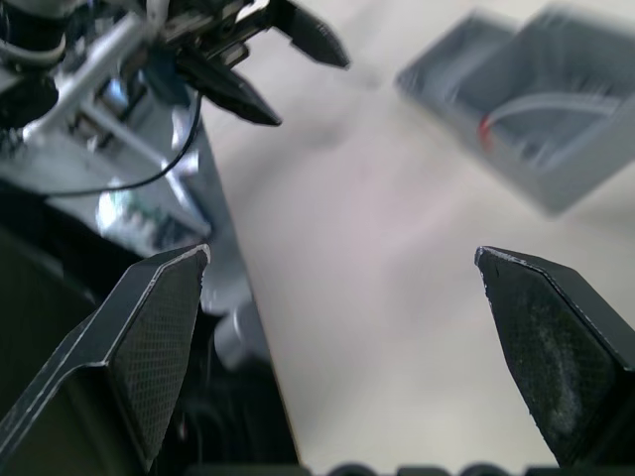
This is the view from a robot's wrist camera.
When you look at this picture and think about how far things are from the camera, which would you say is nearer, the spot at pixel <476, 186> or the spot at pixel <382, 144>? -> spot at pixel <476, 186>
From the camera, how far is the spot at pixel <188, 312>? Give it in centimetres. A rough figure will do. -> 9
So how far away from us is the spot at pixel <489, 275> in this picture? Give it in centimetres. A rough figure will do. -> 10
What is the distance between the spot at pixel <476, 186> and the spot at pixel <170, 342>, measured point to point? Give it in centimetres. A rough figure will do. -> 18
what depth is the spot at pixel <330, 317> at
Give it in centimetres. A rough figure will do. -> 23
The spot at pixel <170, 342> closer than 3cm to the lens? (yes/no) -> No.
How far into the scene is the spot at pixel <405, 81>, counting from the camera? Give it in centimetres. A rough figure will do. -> 27
